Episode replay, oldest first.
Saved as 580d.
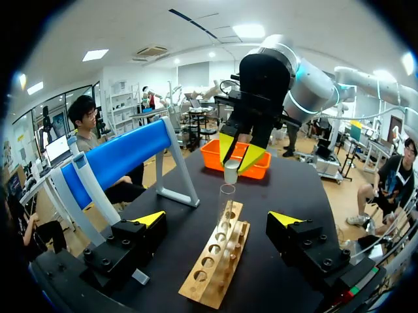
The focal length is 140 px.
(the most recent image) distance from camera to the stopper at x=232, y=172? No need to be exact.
16 cm
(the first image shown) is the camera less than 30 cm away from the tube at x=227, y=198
yes
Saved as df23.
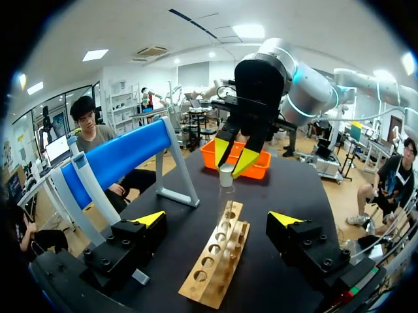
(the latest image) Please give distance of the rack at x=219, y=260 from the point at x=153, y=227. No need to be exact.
18 cm
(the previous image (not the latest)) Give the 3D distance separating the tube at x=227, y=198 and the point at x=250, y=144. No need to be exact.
8 cm
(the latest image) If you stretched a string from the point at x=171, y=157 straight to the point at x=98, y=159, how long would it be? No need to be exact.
237 cm
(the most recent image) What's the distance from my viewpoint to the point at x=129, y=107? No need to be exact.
366 cm
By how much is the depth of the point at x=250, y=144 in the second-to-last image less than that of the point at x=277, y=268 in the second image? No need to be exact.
7 cm
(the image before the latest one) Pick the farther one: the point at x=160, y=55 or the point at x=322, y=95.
the point at x=160, y=55
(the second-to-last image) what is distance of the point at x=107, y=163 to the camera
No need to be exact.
18 cm
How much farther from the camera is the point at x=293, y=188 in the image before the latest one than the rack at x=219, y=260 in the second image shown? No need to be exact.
29 cm
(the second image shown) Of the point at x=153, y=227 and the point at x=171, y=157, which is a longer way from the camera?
the point at x=171, y=157
